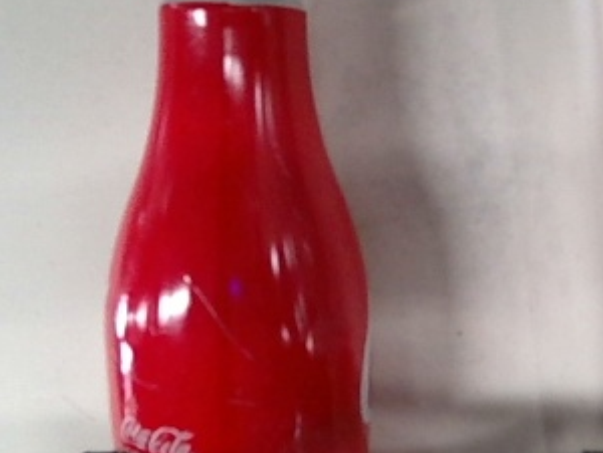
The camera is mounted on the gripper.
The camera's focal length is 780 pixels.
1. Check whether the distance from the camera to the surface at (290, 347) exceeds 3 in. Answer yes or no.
yes
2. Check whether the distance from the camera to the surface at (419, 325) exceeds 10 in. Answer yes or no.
no
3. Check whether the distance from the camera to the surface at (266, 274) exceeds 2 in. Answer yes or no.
yes
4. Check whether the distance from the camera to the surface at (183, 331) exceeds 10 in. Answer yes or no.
no
